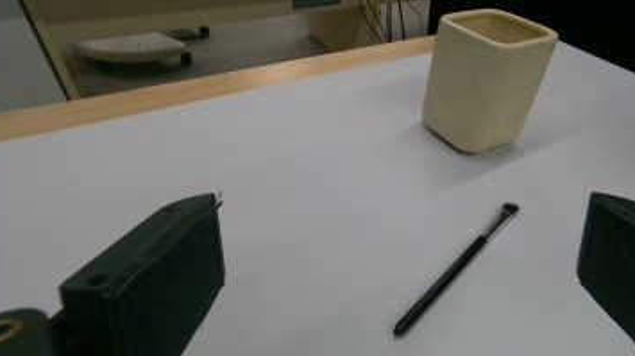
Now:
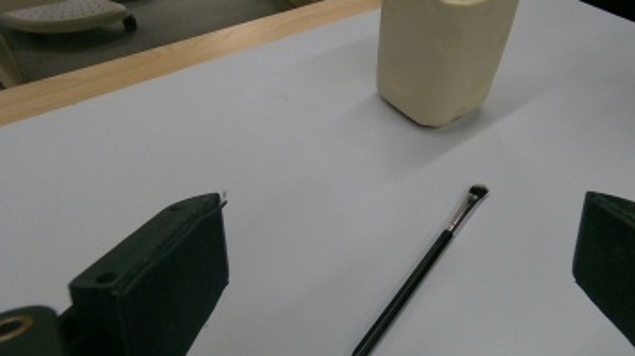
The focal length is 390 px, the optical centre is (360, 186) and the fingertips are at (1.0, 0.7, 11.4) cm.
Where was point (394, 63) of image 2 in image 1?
[441, 94]
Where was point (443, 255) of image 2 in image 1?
[477, 256]
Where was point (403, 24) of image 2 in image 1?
[453, 61]
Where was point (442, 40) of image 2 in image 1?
[485, 75]
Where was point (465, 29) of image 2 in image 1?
[506, 68]
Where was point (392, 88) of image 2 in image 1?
[436, 117]
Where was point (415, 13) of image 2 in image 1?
[465, 52]
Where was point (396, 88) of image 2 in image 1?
[440, 117]
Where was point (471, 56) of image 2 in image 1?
[509, 92]
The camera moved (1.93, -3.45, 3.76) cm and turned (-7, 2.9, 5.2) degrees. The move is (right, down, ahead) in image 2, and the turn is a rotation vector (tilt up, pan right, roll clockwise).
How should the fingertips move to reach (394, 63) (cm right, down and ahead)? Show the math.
Match in image 1: (441, 94)
Lens distortion: small
With the camera's turn undone = (441, 94) rotated by (7, -2.9, -5.2) degrees = (412, 37)
Disparity in y = 37 − 63 = -26 px
Pixels from centre = 37 − 186 = -149 px
Depth = (focal length × move down − pixels from centre × move ahead) ÷ disparity = (390 × (-3.45) − (-149) × 3.76) ÷ (-26) = (-1345.5 − (-560.24)) ÷ (-26) = -785.26 ÷ (-26) = 30.2 cm
Right of the camera = (x − centre x) × depth ÷ focal length = (394 − 360) × 30.2 ÷ 390 = 2.6 cm
Down from the camera = (y − centre y) × depth ÷ focal length = (63 − 186) × 30.2 ÷ 390 = -9.5 cm
From the fingertips = (right, down, depth) − fingertips = (2.6, -9.5, 30.2) − (1.0, 0.7, 11.4) = (1.6, -10.2, 18.8) cm
Between the fingers? no
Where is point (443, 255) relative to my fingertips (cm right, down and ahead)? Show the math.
Match in image 1: (477, 256)
Lens distortion: small
With the camera's turn undone = (477, 256) rotated by (7, -2.9, -5.2) degrees = (458, 197)
Disparity in y = 197 − 255 = -58 px
Pixels from centre = 197 − 186 = 11 px
Depth = (focal length × move down − pixels from centre × move ahead) ÷ disparity = (390 × (-3.45) − 11 × 3.76) ÷ (-58) = (-1345.5 − 41.36) ÷ (-58) = -1386.86 ÷ (-58) = 23.9 cm
Right of the camera = (x − centre x) × depth ÷ focal length = (443 − 360) × 23.9 ÷ 390 = 5.1 cm
Down from the camera = (y − centre y) × depth ÷ focal length = (255 − 186) × 23.9 ÷ 390 = 4.2 cm
From the fingertips = (right, down, depth) − fingertips = (5.1, 4.2, 23.9) − (1.0, 0.7, 11.4) = (4.1, 3.5, 12.5) cm
Between the fingers? no
